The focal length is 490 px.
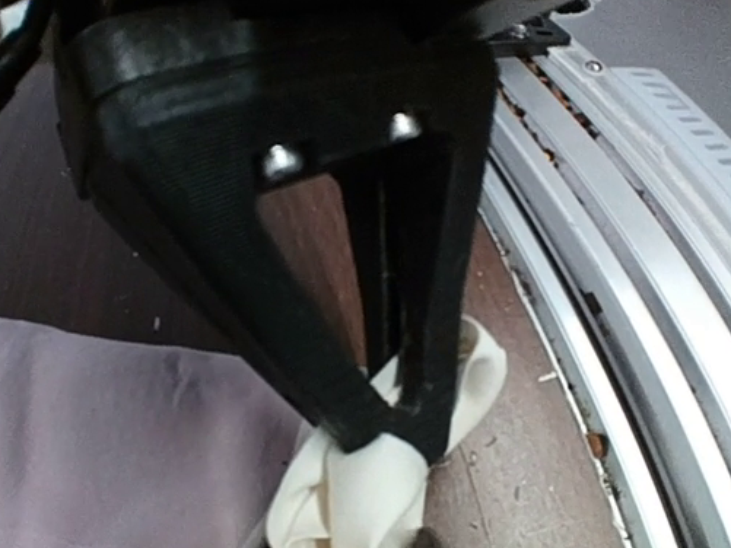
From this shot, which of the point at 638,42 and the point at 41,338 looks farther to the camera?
the point at 638,42

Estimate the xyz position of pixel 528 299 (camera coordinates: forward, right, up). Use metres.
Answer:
(0.158, 0.055, -0.008)

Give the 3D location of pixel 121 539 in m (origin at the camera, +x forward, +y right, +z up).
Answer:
(0.106, -0.065, -0.070)

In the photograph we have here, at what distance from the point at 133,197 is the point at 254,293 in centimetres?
1.9

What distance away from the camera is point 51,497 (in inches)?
4.39

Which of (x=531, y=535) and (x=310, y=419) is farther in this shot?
(x=531, y=535)

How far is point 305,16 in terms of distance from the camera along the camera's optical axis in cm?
5.7

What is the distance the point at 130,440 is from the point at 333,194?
112 mm

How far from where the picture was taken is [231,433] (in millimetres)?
126

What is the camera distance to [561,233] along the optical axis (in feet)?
0.57

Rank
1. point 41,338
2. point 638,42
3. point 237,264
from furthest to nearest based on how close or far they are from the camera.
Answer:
point 638,42 → point 41,338 → point 237,264

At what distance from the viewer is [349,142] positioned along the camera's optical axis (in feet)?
0.21

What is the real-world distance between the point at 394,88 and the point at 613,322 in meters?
0.12

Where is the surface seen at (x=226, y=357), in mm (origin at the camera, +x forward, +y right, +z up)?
(140, -41, -25)

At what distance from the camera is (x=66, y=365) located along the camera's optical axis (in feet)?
0.46

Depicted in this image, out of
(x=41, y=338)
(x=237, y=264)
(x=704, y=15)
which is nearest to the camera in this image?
(x=237, y=264)

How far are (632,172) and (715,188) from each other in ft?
0.14

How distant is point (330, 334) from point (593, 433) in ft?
0.37

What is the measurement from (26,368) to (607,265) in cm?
20.5

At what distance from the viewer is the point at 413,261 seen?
8.6 cm

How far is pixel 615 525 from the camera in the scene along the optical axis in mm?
106

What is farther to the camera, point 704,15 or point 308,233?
point 704,15

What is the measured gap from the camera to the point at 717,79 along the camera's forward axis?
0.804 ft
